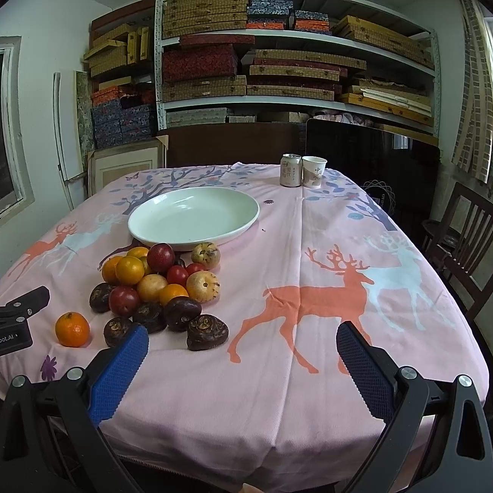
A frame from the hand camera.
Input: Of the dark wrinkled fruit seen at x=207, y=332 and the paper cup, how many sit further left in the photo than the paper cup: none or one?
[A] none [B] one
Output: B
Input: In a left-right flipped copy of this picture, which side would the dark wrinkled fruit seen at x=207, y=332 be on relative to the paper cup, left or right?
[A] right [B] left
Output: A
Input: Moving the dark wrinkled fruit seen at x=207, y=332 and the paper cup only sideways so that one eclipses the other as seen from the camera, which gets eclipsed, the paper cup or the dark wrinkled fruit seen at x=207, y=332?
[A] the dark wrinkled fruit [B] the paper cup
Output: B
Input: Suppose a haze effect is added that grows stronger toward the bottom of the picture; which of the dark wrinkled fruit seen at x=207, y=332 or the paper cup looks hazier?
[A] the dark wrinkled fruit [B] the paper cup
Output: A
